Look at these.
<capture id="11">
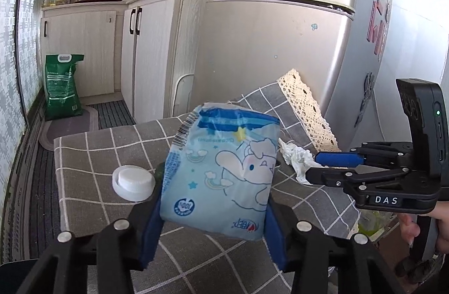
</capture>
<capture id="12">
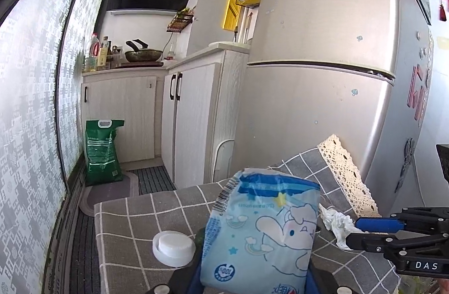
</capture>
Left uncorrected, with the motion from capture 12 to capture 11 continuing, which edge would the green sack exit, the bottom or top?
top
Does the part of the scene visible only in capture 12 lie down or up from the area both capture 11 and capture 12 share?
up
